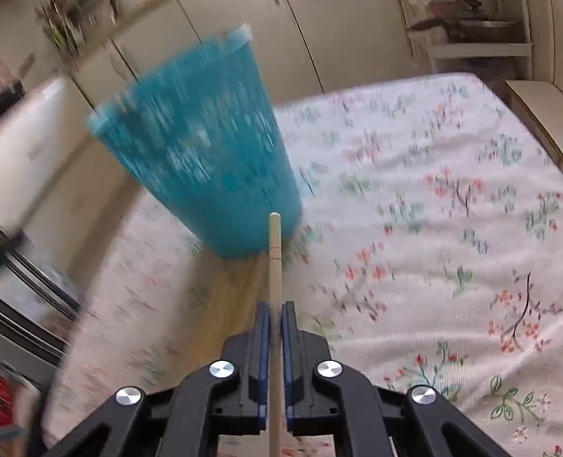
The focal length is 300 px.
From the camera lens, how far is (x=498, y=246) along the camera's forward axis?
164mm

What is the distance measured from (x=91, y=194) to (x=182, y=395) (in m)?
1.492

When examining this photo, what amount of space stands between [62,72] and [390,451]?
1.685m

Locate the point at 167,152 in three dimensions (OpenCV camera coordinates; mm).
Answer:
(-67, -45, 164)

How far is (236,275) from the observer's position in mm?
239

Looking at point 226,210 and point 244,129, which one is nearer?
point 244,129

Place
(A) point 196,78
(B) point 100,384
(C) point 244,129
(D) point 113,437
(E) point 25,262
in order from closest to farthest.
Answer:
(D) point 113,437
(A) point 196,78
(C) point 244,129
(B) point 100,384
(E) point 25,262

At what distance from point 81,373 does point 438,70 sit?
100.1 cm

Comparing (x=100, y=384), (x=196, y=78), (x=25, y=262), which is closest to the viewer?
(x=196, y=78)

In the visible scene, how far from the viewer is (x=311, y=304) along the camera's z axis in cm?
19.8

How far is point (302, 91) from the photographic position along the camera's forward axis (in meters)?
1.069

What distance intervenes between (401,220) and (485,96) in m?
0.223

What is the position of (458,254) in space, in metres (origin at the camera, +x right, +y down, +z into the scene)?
(0.120, 0.016, 0.176)

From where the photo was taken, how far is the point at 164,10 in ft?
2.758

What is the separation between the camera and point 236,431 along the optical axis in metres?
0.065

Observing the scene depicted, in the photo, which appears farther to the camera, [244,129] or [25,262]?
[25,262]

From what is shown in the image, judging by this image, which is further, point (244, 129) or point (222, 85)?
point (244, 129)

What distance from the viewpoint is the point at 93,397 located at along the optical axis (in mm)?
195

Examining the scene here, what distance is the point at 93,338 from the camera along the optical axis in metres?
0.245

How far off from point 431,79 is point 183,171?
0.349 meters

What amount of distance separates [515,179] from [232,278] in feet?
0.826

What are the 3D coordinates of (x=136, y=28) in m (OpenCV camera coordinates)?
(-0.574, -0.810, 0.899)

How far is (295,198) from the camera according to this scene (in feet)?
0.822
